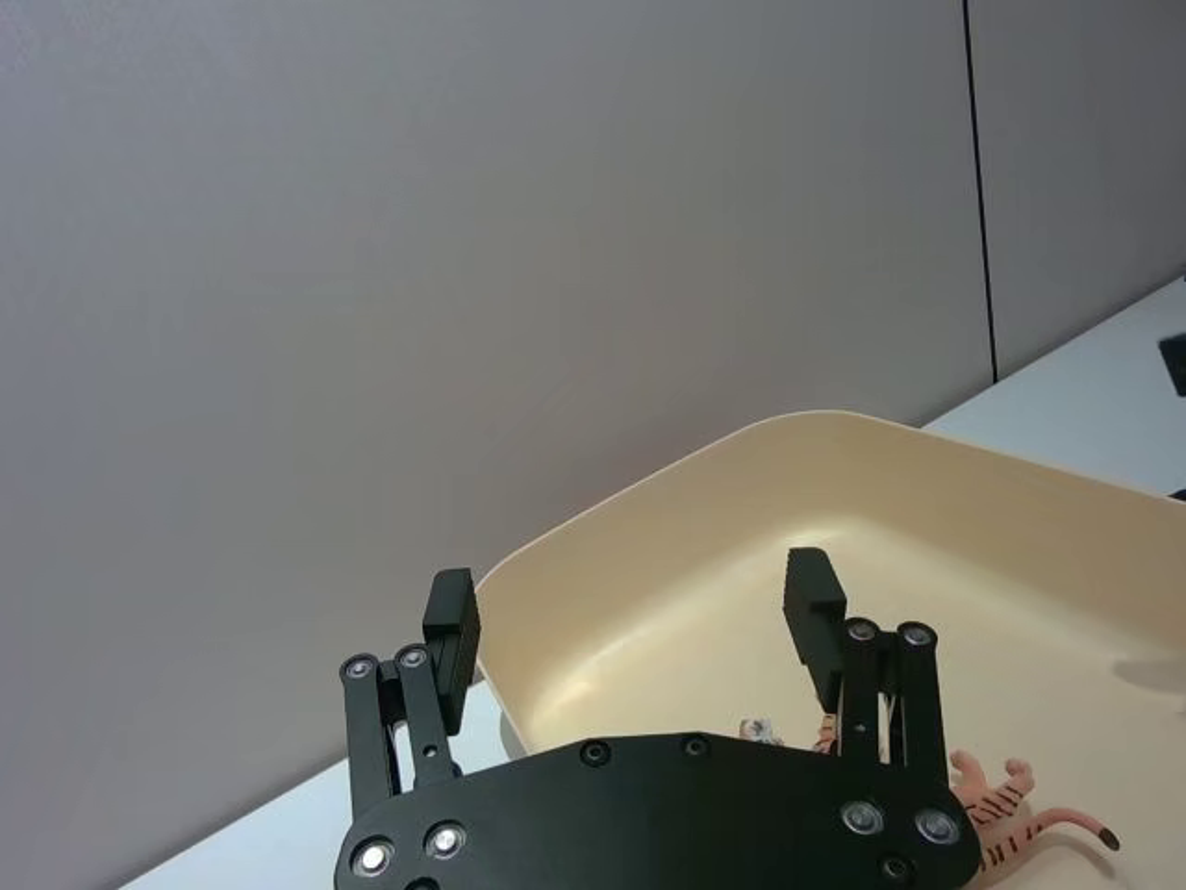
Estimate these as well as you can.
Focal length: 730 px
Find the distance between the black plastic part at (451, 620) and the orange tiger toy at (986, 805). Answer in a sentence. The distance is about 21.0 centimeters.
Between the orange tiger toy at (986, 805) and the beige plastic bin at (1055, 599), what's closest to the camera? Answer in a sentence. The orange tiger toy is closer to the camera.
